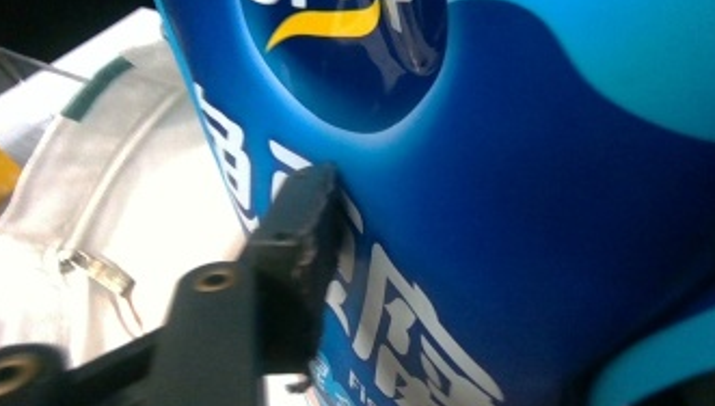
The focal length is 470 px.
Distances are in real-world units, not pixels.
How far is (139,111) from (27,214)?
0.214 feet

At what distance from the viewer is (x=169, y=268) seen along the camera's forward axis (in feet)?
0.718

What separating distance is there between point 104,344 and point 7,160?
25.9 cm

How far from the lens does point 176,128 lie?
22.0 cm

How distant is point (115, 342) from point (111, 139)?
0.087 meters

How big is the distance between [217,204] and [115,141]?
0.052 meters

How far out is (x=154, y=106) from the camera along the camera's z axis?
0.207 metres

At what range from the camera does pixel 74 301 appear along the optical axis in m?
0.202

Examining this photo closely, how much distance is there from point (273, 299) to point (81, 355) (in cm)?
14.8

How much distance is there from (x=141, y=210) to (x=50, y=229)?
37mm

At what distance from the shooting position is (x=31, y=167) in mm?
202

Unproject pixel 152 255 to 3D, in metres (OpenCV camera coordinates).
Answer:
(-0.095, 0.024, 0.224)

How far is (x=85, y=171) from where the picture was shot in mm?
215

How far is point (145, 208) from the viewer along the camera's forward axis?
0.230m

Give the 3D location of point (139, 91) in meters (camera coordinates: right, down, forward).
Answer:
(-0.091, -0.047, 0.197)

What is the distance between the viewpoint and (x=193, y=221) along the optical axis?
22.6 cm

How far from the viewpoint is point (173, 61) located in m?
0.181

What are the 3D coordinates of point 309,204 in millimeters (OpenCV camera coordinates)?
(-8, 0, 84)
